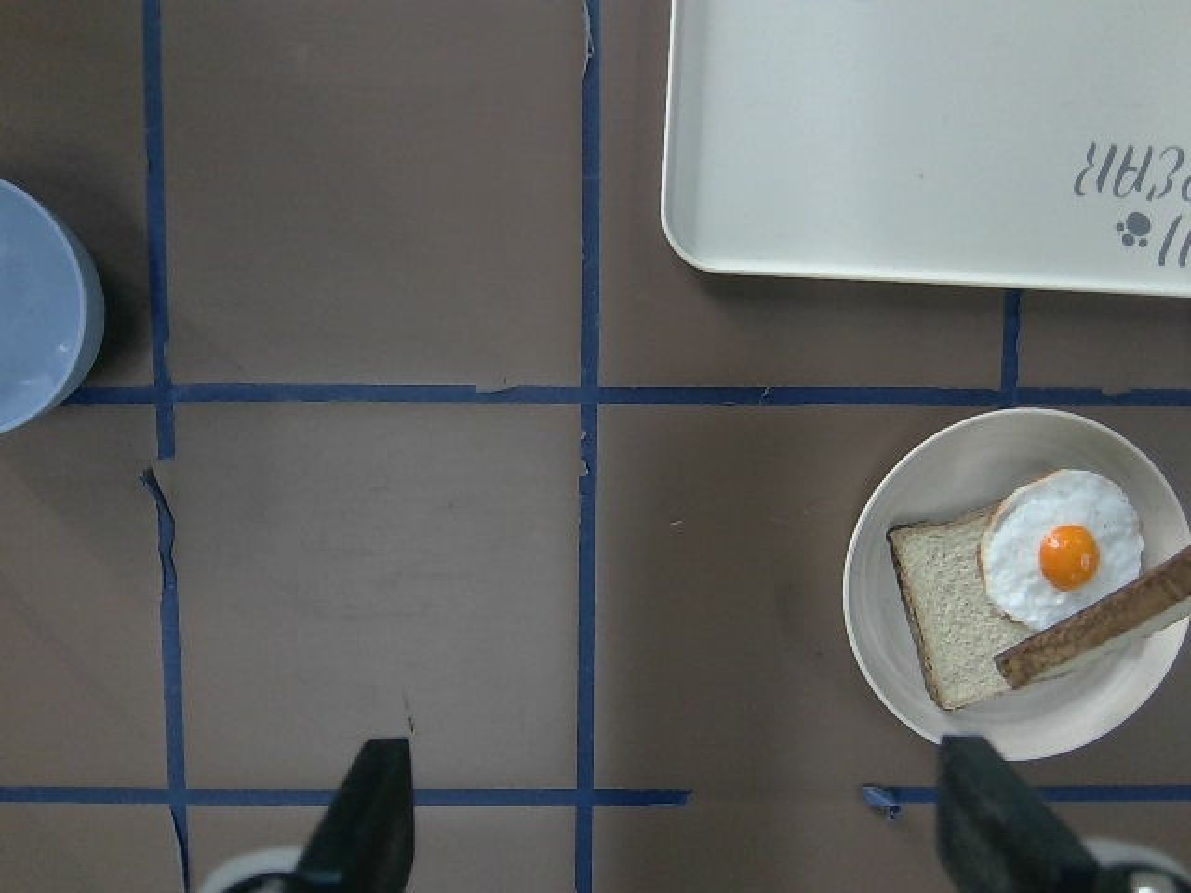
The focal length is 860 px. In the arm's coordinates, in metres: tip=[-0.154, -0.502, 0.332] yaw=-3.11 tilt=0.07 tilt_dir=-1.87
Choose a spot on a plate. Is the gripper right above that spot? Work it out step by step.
Plate: at (961, 469)
Spot straight below the gripper: (613, 524)
Offset right in the picture ≈ 0.197 m
Offset up in the picture ≈ 0.029 m
Picture right, in the arm's axes = (cos(yaw), sin(yaw)) = (cos(-3.11), sin(-3.11)) = (-1.000, -0.032)
Picture up, in the arm's axes = (-sin(yaw), cos(yaw)) = (0.032, -1.000)
Move = offset right × picture right + offset up × picture up = 0.197 × (-1.000, -0.032) + 0.029 × (0.032, -1.000) = (-0.196, -0.035) m
Target = tip + move = (-0.154, -0.502) + (-0.196, -0.035) = (-0.350, -0.537) m
Length of the move = √((-0.196)² + (-0.035)²) = 0.199 m
Lined up (within 0.02 m)? 0.199 ≥ 0.02, so no
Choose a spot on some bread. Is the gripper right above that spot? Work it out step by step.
Bread: at (1156, 599)
Spot straight below the gripper: (613, 524)
Offset right in the picture ≈ 0.267 m
Offset up in the picture ≈ -0.033 m
Picture right, in the arm's axes = (cos(yaw), sin(yaw)) = (cos(-3.11), sin(-3.11)) = (-1.000, -0.032)
Picture up, in the arm's axes = (-sin(yaw), cos(yaw)) = (0.032, -1.000)
Move = offset right × picture right + offset up × picture up = 0.267 × (-1.000, -0.032) + (-0.033) × (0.032, -1.000) = (-0.268, 0.024) m
Target = tip + move = (-0.154, -0.502) + (-0.268, 0.024) = (-0.422, -0.478) m
Length of the move = √((-0.268)² + 0.024²) = 0.269 m
Lined up (within 0.02 m)? 0.269 ≥ 0.02, so no
